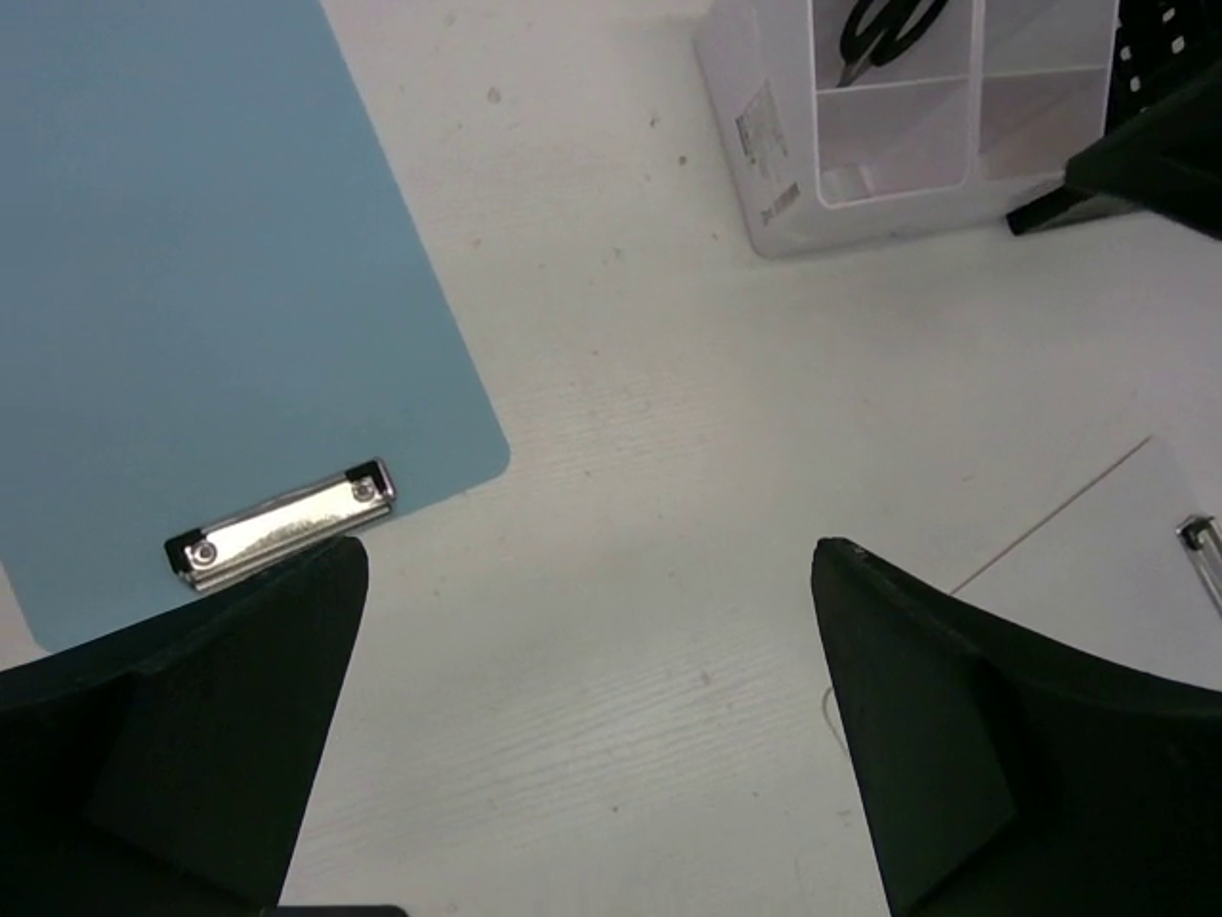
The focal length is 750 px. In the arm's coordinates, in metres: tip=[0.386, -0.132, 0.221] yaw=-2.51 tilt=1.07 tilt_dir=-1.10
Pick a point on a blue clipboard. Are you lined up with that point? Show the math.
Blue clipboard: at (226, 323)
Where the gripper would land if it went straight down: (479, 572)
Offset right in the image ~ -0.121 m
Offset up in the image ~ 0.114 m
Image right, in the arm's axes = (cos(yaw), sin(yaw)) = (cos(-2.51), sin(-2.51)) = (-0.807, -0.590)
Image up, in the arm's axes = (-sin(yaw), cos(yaw)) = (0.590, -0.807)
Move = offset right * image right + offset up * image up = -0.121 * (-0.807, -0.590) + 0.114 * (0.590, -0.807) = (0.165, -0.021) m
Target = tip + move = (0.386, -0.132) + (0.165, -0.021) = (0.551, -0.153) m
Length of the move = sqrt(0.165**2 + (-0.021)**2) = 0.166 m
Lined up (within 0.02 m)? 0.166 >= 0.02, so no
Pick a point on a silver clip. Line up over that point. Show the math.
Silver clip: at (214, 554)
Where the gripper would land if it went straight down: (479, 572)
Offset right in the image ~ -0.118 m
Offset up in the image ~ 0.008 m
Image right, in the arm's axes = (cos(yaw), sin(yaw)) = (cos(-2.51), sin(-2.51)) = (-0.807, -0.590)
Image up, in the arm's axes = (-sin(yaw), cos(yaw)) = (0.590, -0.807)
Move = offset right * image right + offset up * image up = -0.118 * (-0.807, -0.590) + 0.008 * (0.590, -0.807) = (0.100, 0.063) m
Target = tip + move = (0.386, -0.132) + (0.100, 0.063) = (0.486, -0.069) m
Length of the move = sqrt(0.100**2 + 0.063**2) = 0.118 m
Lined up before moving (within 0.02 m)? 0.118 >= 0.02, so no
